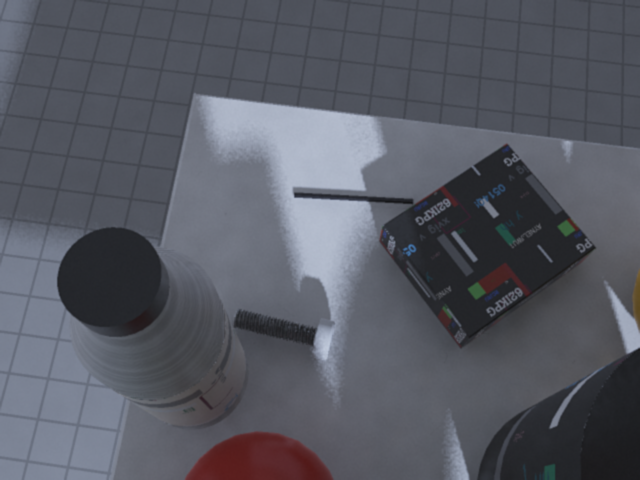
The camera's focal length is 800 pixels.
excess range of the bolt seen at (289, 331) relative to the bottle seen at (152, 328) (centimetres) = 13.3
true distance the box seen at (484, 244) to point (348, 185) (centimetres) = 7.9
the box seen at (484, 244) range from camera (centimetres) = 37.8
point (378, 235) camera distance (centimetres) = 40.6
